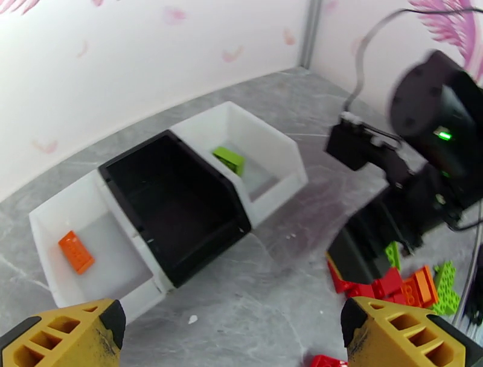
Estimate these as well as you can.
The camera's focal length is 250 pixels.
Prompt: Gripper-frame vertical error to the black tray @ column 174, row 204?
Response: Down 10.0 centimeters.

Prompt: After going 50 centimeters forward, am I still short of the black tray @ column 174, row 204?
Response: No.

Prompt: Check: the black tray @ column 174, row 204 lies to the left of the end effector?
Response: Yes.

